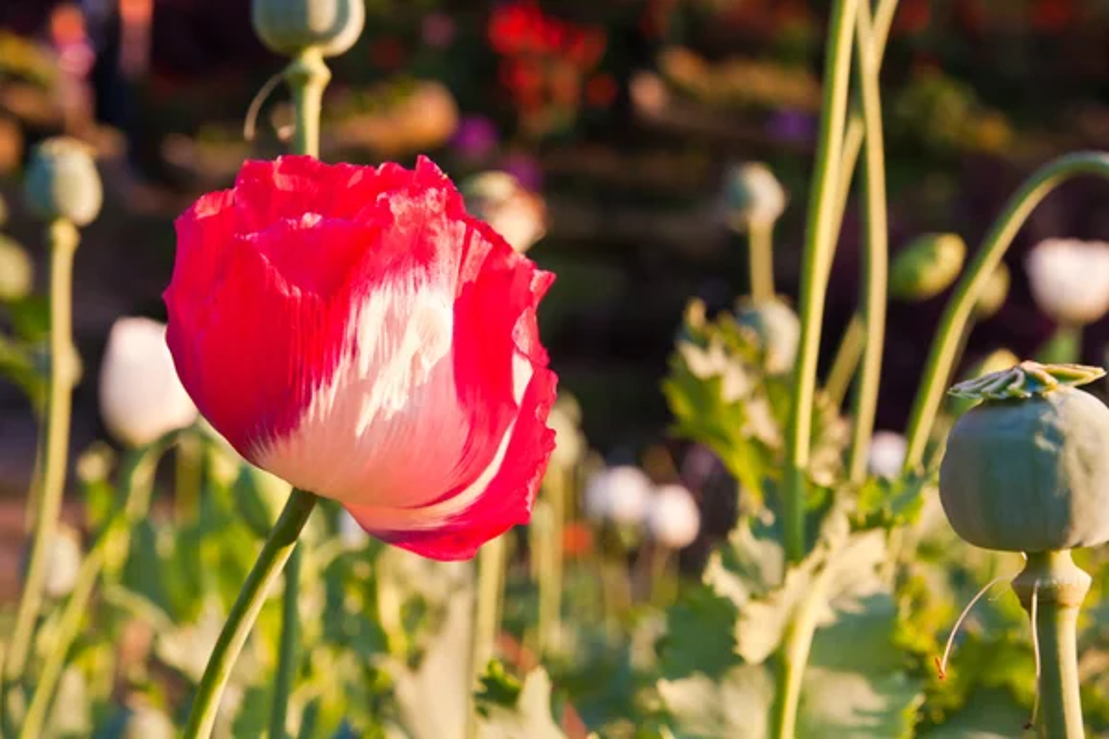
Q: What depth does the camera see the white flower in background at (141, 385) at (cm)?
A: Depth: 102 cm.
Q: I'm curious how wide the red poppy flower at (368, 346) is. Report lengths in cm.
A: I'd say 7 cm.
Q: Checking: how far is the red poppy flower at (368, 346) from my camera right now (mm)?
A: 533 mm or so.
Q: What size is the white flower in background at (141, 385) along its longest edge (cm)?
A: That's around 5 cm.
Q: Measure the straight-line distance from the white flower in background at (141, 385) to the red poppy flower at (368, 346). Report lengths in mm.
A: Estimated: 503 mm.
